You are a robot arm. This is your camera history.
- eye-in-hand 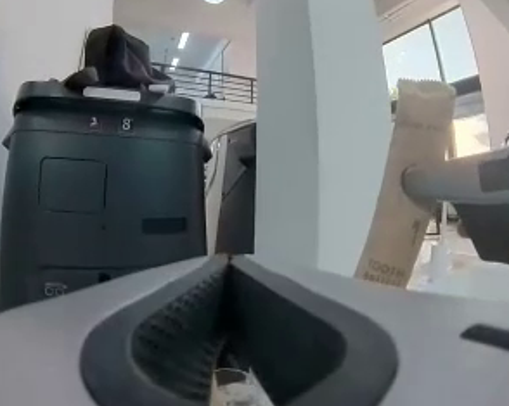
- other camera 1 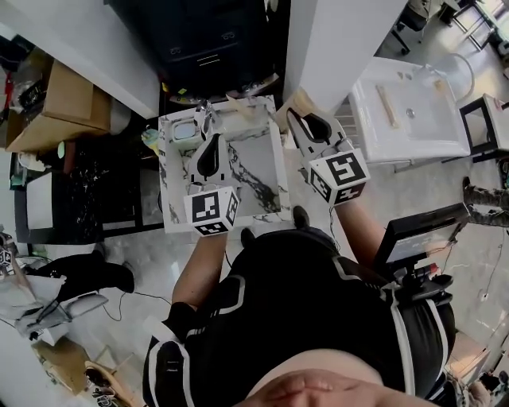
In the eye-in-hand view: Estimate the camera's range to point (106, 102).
The camera is 49.4 cm from point (106, 102).
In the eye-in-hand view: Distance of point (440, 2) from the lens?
Roughly 387.4 cm from the viewpoint.
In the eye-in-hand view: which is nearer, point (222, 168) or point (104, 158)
The closer one is point (104, 158).
